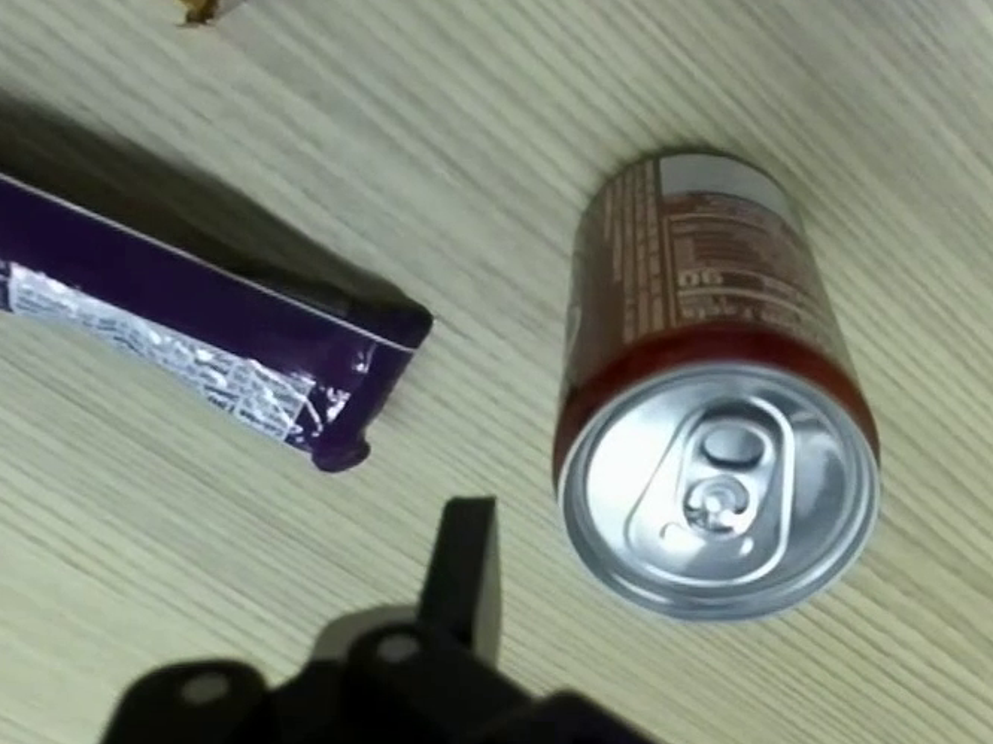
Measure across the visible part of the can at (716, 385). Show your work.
Real size ~ 5.0 cm
Opposite edges: (564, 381), (859, 390)
Size in the image = sqrt((859 - 564)**2 + (390 - 381)**2) = 295 px
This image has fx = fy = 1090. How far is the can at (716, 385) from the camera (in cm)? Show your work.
Distance from the camera = focal length * real size / size in the image = 1090 * 5.0 / 295 = 18.5 cm
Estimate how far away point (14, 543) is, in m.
0.321
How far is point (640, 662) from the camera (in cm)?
33.7
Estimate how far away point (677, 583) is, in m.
0.188
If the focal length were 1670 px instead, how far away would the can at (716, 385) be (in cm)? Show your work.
Distance from the camera = focal length * real size / size in the image = 1670 * 5.0 / 295 = 28.3 cm
